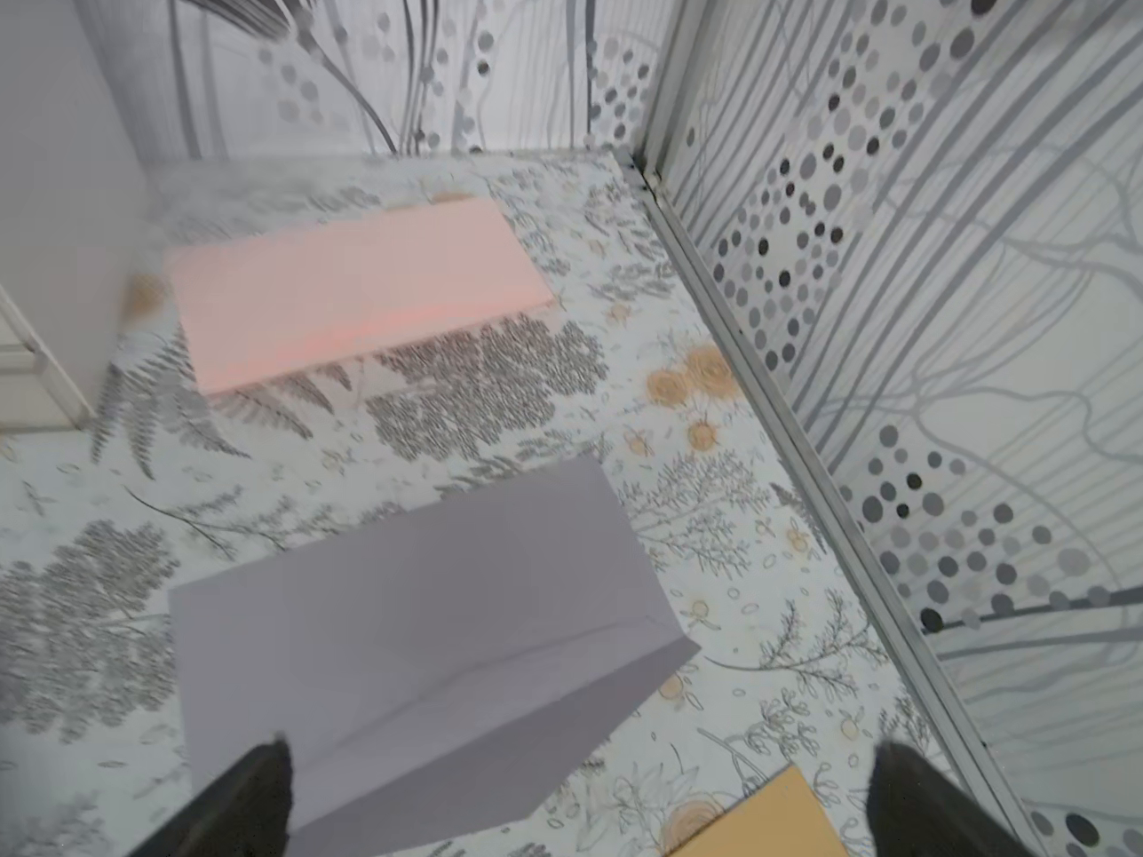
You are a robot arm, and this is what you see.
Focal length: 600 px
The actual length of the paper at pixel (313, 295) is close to 21.7 cm.
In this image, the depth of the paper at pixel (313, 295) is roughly 37.3 cm.
